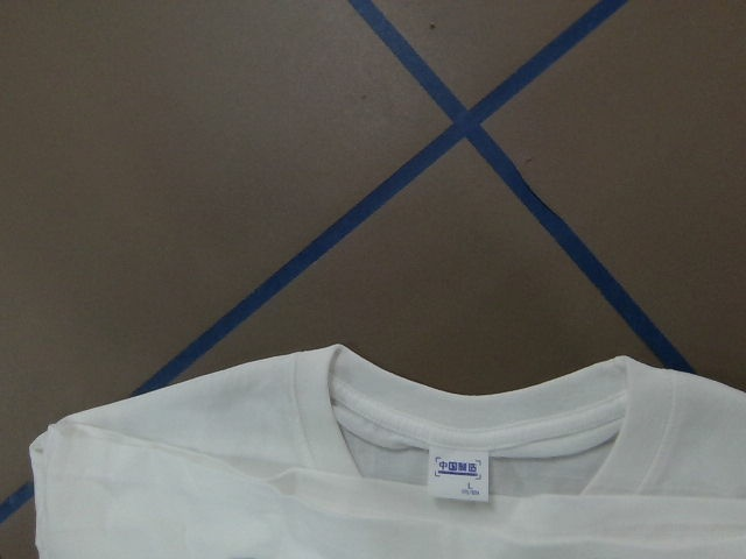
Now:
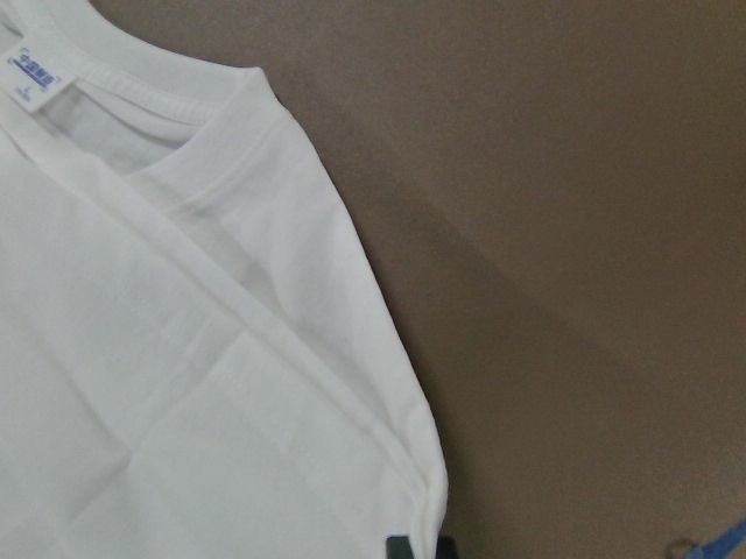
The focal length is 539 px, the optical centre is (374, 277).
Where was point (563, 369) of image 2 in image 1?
out of view
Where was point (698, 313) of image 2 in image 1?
out of view
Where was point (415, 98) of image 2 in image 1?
out of view
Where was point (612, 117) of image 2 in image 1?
out of view
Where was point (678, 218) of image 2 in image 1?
out of view
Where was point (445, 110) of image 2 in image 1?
out of view
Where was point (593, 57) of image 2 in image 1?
out of view
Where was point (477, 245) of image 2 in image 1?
out of view
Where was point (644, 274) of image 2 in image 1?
out of view
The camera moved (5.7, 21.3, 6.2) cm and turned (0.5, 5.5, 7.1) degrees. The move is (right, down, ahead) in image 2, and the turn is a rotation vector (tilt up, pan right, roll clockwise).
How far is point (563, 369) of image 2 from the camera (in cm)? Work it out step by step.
Same point in image 1: out of view, so can't triangulate
Depth ≈ 19.9 cm
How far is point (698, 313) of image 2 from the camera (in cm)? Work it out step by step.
Same point in image 1: out of view, so can't triangulate
Depth ≈ 19.5 cm
